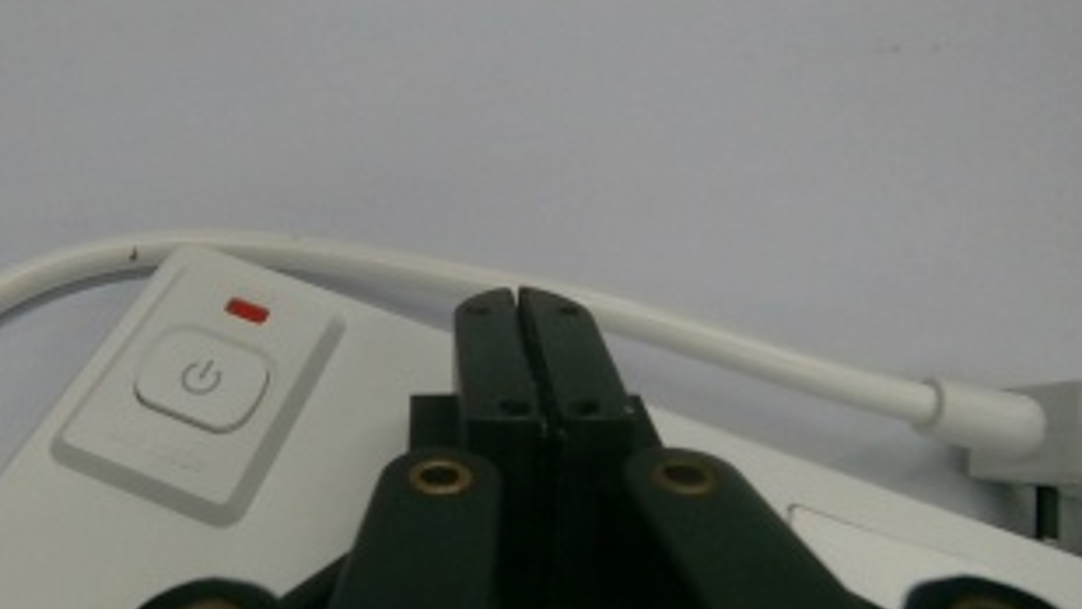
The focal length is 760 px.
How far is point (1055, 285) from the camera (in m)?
0.182
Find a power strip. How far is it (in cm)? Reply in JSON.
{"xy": [194, 470], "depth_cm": 10.4}
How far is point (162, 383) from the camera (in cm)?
11.0
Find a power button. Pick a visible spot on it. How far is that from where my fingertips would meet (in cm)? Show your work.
Where the fingertips would meet: pixel (503, 362), depth: about 11.4 cm
Power button: pixel (204, 376), depth: about 11.2 cm
Forward = object depth - fingertip depth = 11.2 - 11.4 = -0.2 cm
Right of the fingertips: about -4.4 cm
Down from the fingertips: about 0.2 cm
Distance = sqrt(forward^2 + right^2 + down^2) = sqrt((-0.2)^2 + (-4.4)^2 + 0.2^2) = 4.4 cm
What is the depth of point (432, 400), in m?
0.092
